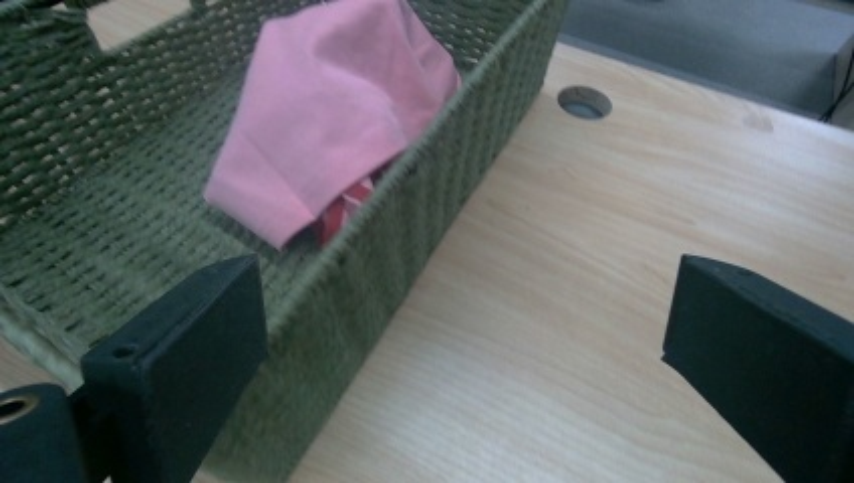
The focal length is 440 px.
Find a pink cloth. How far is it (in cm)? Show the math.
Location: (351, 85)
Opposite edges: (258, 42), (367, 177)
Size in pixels = √((367 − 258)² + (177 − 42)²) = 174 px
Physical size ≈ 11.0 cm
Depth = focal length × physical size ÷ size in pixels = 440 × 11.0 ÷ 174 = 27.8 cm
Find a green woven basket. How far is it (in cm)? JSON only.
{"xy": [117, 115], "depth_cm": 32.1}
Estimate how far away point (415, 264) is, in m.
0.265
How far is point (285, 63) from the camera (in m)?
0.261
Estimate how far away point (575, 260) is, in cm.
29.8
